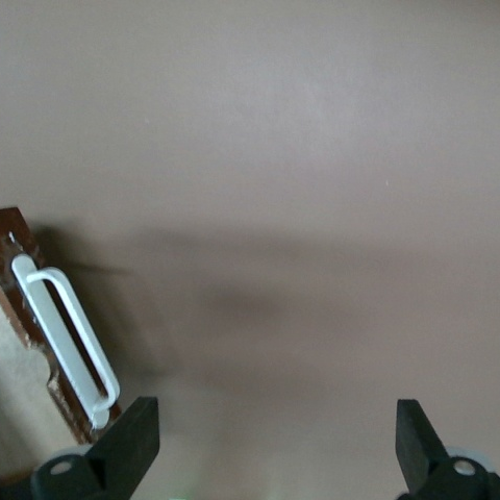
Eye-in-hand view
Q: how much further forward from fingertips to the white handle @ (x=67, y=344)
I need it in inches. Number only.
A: 10.3
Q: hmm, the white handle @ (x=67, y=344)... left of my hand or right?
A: left
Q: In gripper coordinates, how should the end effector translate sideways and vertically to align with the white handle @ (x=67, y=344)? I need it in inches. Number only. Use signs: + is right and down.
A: -9.5, 3.4
